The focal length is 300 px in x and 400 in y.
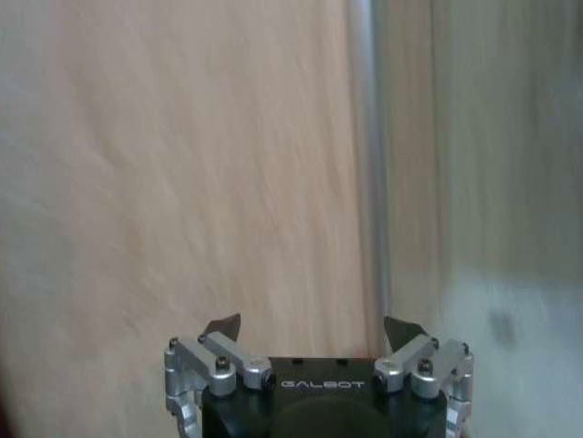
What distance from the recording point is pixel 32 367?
0.219m

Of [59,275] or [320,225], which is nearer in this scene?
[59,275]

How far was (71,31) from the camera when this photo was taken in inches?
9.18

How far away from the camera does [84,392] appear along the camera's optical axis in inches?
9.56

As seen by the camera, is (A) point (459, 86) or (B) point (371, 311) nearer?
(A) point (459, 86)

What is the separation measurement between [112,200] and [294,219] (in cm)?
23.6

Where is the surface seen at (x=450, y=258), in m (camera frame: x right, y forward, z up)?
(0.281, 0.528, -0.053)

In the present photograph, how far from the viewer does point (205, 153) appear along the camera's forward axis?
32.3cm

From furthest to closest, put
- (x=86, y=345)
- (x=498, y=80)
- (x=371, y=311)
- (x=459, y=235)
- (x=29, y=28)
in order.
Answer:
(x=371, y=311), (x=459, y=235), (x=498, y=80), (x=86, y=345), (x=29, y=28)

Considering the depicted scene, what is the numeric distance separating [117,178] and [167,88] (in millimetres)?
80

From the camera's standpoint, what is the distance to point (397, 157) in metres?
0.551

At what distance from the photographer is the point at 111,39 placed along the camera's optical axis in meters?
0.254

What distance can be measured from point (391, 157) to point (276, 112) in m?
0.256

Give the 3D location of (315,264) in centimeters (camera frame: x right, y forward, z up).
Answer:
(3.8, 47.5, -5.3)

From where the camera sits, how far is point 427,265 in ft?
1.812

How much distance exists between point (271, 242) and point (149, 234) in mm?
160

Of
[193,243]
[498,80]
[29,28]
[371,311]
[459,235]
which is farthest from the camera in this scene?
[371,311]

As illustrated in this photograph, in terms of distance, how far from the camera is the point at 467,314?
52.6 centimetres

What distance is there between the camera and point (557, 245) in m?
0.437

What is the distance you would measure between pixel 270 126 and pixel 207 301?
0.599 ft

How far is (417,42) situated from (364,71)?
0.094 m

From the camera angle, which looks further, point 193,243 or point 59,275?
point 193,243

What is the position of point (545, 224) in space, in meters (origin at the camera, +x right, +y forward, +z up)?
(0.378, 0.441, -0.006)
